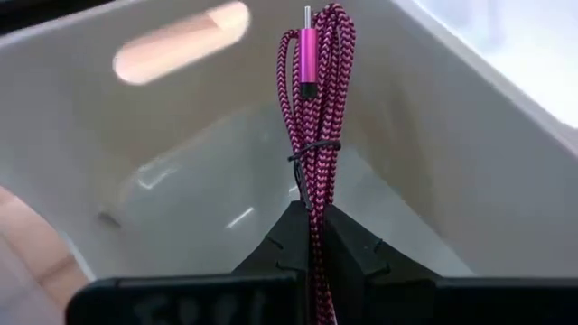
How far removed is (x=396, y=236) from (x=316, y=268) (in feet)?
0.293

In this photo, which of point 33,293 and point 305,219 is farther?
point 33,293

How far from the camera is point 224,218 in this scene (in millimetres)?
148

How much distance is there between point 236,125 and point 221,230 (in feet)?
0.205

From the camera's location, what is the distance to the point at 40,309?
0.118 m

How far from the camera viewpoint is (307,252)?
0.232 feet

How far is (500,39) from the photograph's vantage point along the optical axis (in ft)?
0.814

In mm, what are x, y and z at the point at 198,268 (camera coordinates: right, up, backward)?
(-43, -47, -133)

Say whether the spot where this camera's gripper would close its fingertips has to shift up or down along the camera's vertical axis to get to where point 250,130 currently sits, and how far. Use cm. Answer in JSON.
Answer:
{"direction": "up", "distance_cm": 4.0}

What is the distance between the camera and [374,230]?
16.1 cm

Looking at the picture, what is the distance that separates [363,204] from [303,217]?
0.270 feet

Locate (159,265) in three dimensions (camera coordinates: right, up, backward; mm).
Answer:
(-60, -45, -131)

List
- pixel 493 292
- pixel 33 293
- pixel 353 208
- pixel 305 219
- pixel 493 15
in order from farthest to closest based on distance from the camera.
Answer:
pixel 493 15
pixel 353 208
pixel 33 293
pixel 305 219
pixel 493 292

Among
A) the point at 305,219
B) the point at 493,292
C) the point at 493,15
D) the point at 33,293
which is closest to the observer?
the point at 493,292

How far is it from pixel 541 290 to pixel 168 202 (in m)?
0.142

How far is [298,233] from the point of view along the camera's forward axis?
0.255ft

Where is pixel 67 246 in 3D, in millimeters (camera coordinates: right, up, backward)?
(-100, -36, -129)

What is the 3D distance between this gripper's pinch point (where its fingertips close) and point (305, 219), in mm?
20

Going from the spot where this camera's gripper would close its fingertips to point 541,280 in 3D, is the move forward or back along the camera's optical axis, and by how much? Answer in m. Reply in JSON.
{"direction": "back", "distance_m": 0.074}

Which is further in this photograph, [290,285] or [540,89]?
[540,89]

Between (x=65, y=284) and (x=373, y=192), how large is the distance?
0.155 m

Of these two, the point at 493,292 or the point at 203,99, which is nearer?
the point at 493,292

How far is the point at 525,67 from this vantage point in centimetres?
24.6

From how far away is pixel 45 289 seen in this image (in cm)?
12.1

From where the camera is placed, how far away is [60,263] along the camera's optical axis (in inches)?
4.95

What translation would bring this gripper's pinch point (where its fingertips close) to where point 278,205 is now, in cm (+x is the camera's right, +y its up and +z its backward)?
(-1.7, -0.2, -4.8)
